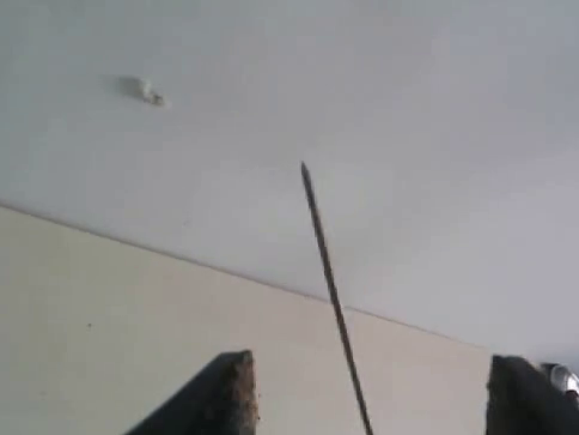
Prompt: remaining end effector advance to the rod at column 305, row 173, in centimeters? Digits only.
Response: 25

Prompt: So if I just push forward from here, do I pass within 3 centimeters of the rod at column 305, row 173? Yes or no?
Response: No.

